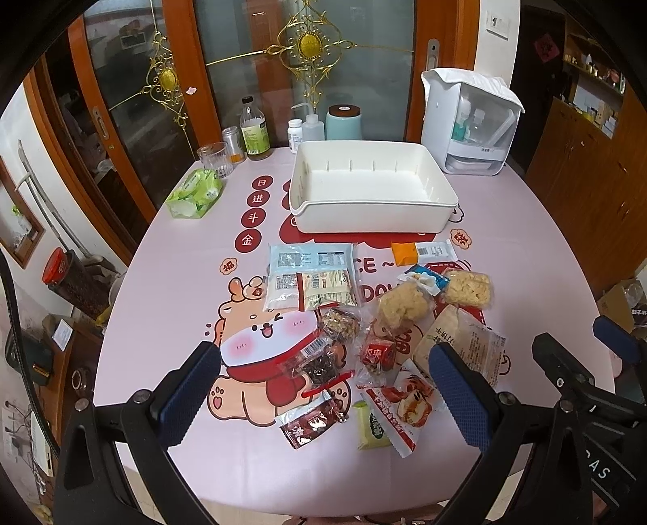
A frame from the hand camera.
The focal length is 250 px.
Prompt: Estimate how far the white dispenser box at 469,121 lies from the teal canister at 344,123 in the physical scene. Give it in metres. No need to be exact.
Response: distance from the teal canister at 344,123 to the white dispenser box at 469,121 is roughly 0.34 meters

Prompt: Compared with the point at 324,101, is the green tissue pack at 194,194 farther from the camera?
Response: Nope

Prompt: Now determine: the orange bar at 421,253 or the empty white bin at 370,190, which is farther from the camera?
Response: Of the orange bar at 421,253 and the empty white bin at 370,190, the camera is farther from the empty white bin.

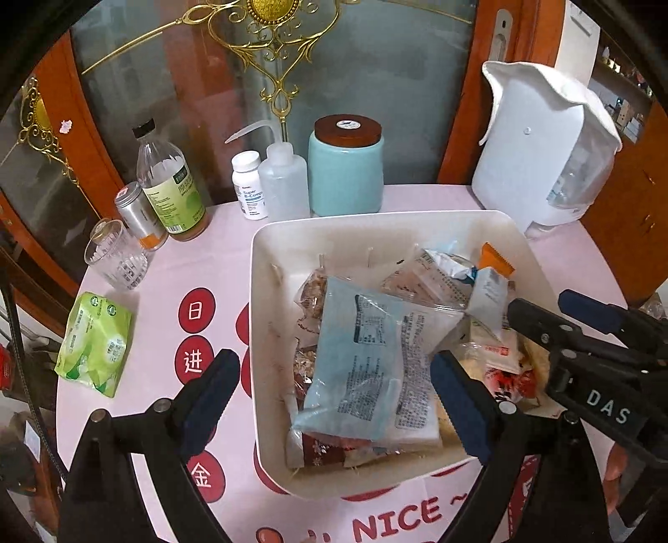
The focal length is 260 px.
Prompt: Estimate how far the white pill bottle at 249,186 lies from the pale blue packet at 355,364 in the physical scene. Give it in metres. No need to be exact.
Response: distance from the pale blue packet at 355,364 to the white pill bottle at 249,186 is roughly 0.26 meters

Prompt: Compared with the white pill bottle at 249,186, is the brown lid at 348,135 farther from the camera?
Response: Nope

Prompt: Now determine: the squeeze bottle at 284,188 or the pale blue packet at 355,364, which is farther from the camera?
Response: Of the squeeze bottle at 284,188 and the pale blue packet at 355,364, the camera is farther from the squeeze bottle.

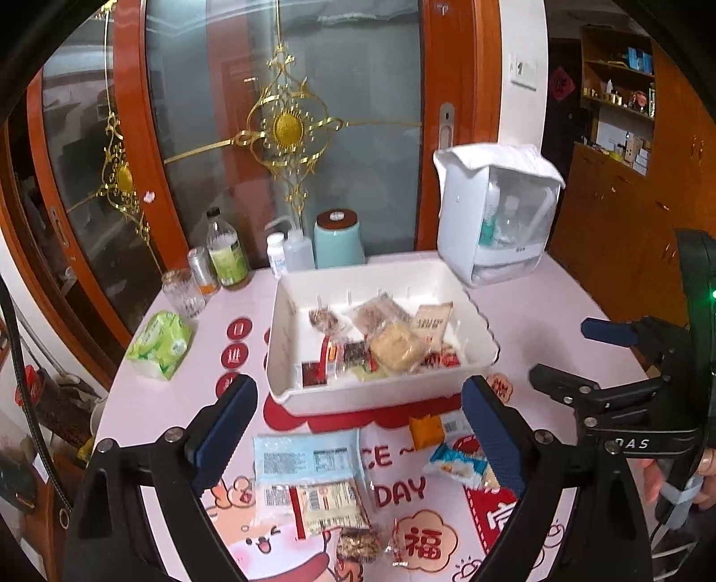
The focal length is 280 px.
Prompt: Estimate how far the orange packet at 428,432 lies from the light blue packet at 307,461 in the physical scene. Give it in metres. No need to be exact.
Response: distance from the light blue packet at 307,461 to the orange packet at 428,432 is roughly 0.16 meters

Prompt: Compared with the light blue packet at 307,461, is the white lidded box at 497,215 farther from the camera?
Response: Yep

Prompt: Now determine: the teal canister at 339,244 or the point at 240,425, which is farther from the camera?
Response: Of the teal canister at 339,244 and the point at 240,425, the camera is farther from the teal canister at 339,244.

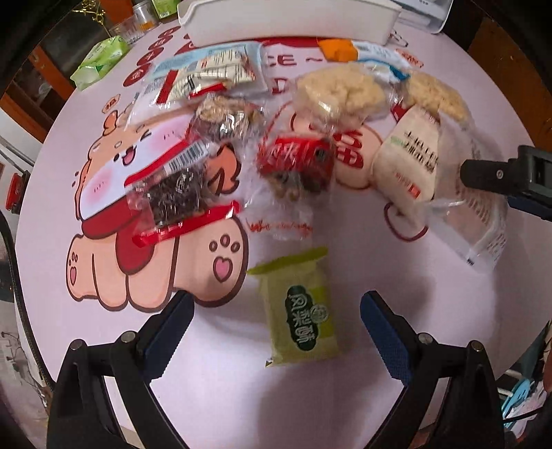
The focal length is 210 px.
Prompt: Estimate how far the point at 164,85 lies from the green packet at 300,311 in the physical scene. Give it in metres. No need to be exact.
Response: distance from the green packet at 300,311 to the point at 164,85 is roughly 0.21 meters

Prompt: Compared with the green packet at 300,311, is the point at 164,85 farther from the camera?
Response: Yep

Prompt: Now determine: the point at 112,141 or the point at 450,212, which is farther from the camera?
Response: Of the point at 112,141 and the point at 450,212, the camera is farther from the point at 112,141.

